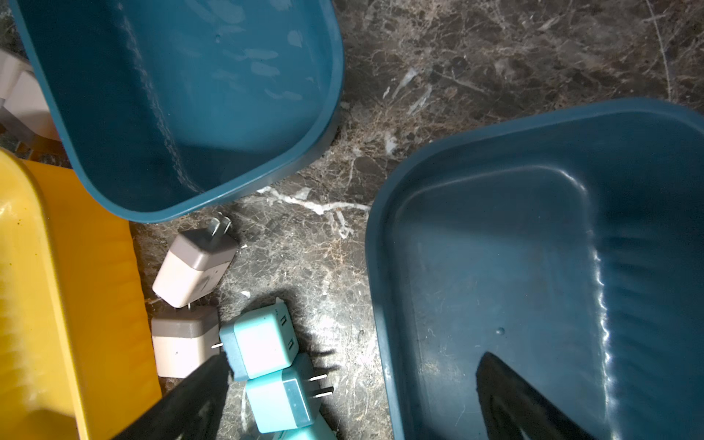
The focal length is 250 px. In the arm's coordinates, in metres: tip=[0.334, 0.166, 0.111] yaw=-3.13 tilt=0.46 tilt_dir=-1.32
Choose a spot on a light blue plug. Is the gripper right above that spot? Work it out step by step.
Light blue plug: at (257, 338)
Where the gripper would land: (364, 291)
Gap right in the image ≈ -0.074 m
Gap up in the image ≈ -0.027 m
Image right, in the arm's axes = (cos(yaw), sin(yaw)) = (cos(-3.13), sin(-3.13)) = (-1.000, -0.012)
Image up, in the arm's axes = (-sin(yaw), cos(yaw)) = (0.012, -1.000)
Move = gap right * image right + gap up * image up = -0.074 * (-1.000, -0.012) + (-0.027) * (0.012, -1.000) = (0.074, 0.028) m
New position = tip + move = (0.334, 0.166) + (0.074, 0.028) = (0.408, 0.194) m
Distance to move = sqrt(0.074^2 + 0.028^2) = 0.079 m
Lined up (within 0.02 m)? 0.079 >= 0.02, so no
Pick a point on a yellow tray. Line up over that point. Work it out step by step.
Yellow tray: at (79, 382)
Where the gripper would land: (364, 291)
Gap right in the image ≈ -0.175 m
Gap up in the image ≈ -0.044 m
Image right, in the arm's axes = (cos(yaw), sin(yaw)) = (cos(-3.13), sin(-3.13)) = (-1.000, -0.012)
Image up, in the arm's axes = (-sin(yaw), cos(yaw)) = (0.012, -1.000)
Move = gap right * image right + gap up * image up = -0.175 * (-1.000, -0.012) + (-0.044) * (0.012, -1.000) = (0.174, 0.046) m
New position = tip + move = (0.334, 0.166) + (0.174, 0.046) = (0.508, 0.212) m
Distance to move = sqrt(0.174^2 + 0.046^2) = 0.180 m
Lined up already (within 0.02 m)? 0.180 >= 0.02, so no
